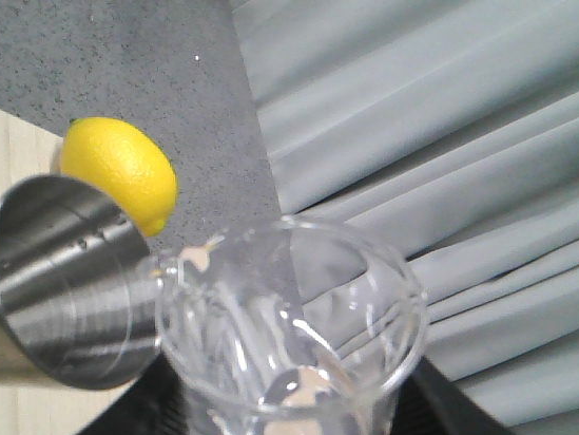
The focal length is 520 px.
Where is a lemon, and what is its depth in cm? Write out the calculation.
Pixel: (105, 152)
Opposite edges: (70, 127), (173, 205)
Apparent span = √((173 - 70)² + (205 - 127)²) = 129 px
Physical span ≈ 8.2 cm
Depth = focal length × physical span / apparent span = 520 × 8.2 / 129 = 33.1 cm
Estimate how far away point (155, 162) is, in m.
0.34
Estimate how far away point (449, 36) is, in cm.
68.9
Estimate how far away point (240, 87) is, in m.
0.76
